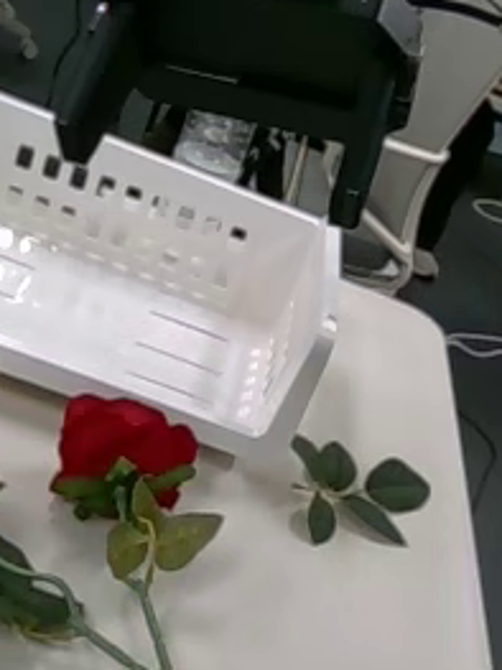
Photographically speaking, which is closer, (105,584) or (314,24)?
(314,24)

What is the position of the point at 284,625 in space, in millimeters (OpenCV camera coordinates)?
(21, 180, 607)

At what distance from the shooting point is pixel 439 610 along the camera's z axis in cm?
66.9

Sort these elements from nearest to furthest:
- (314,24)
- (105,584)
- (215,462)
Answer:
1. (314,24)
2. (105,584)
3. (215,462)

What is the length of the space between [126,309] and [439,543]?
1.078ft

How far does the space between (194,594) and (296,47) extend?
1.166 ft

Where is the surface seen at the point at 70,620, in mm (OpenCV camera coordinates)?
(-98, 156, 540)

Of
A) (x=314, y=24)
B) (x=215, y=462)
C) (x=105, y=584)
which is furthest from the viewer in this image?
(x=215, y=462)

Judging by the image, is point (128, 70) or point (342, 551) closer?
point (128, 70)

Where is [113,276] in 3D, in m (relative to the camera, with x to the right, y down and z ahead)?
(-0.121, -0.051, 0.901)

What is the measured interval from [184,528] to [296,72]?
1.033ft

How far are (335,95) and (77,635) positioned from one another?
329 millimetres

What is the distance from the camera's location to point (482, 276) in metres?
3.252

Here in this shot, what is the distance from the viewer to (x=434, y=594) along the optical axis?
68.1 centimetres

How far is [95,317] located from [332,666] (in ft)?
1.211

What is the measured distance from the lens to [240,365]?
0.848 meters

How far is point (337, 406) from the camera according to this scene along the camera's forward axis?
0.855 metres

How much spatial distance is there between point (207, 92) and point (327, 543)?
38.8 centimetres

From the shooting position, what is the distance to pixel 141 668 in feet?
1.758

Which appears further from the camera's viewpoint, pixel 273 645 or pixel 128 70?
pixel 273 645

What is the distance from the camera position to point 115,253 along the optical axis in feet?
3.040

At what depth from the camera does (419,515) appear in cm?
75.8

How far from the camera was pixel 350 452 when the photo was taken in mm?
803
